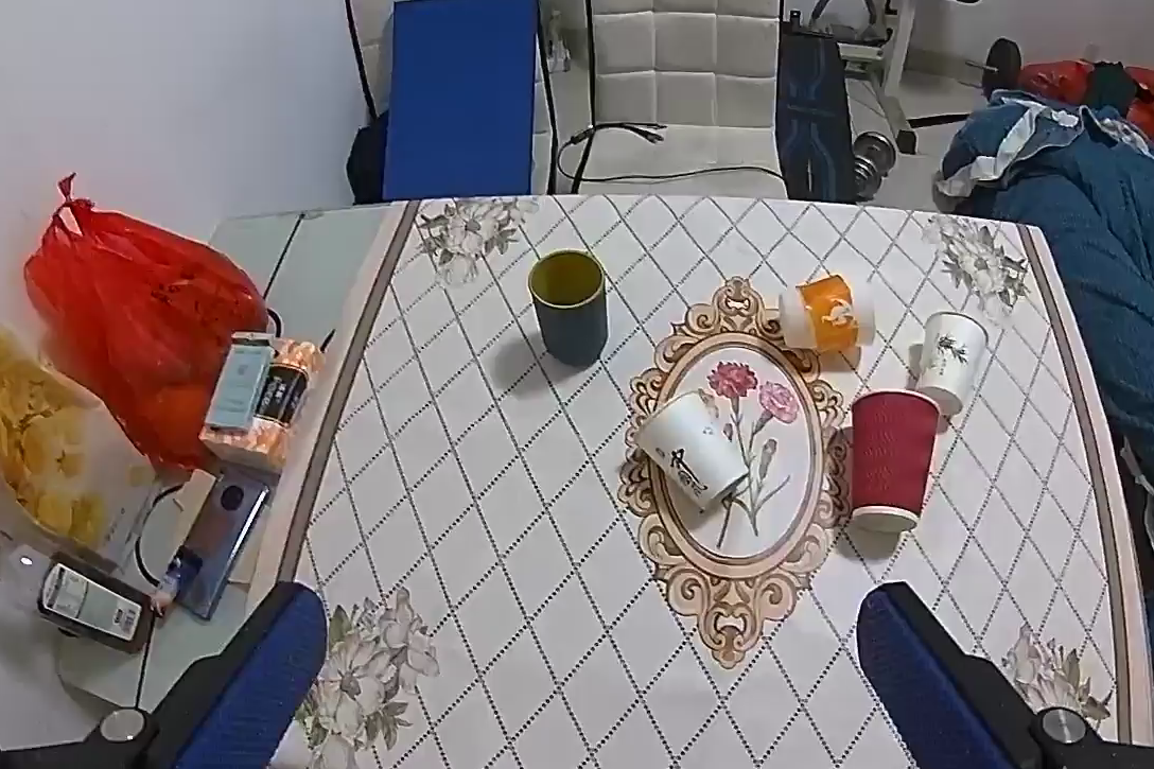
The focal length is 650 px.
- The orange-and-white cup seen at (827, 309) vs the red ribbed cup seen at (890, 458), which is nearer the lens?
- The red ribbed cup.
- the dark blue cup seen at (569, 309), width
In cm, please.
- 6.7 centimeters.
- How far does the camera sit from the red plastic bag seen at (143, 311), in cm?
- 57.6 centimeters.
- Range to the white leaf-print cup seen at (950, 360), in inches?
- 23.0 inches.
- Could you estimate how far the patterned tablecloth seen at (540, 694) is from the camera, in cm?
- 51.4 centimeters.
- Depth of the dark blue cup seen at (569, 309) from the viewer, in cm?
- 59.2 centimeters.
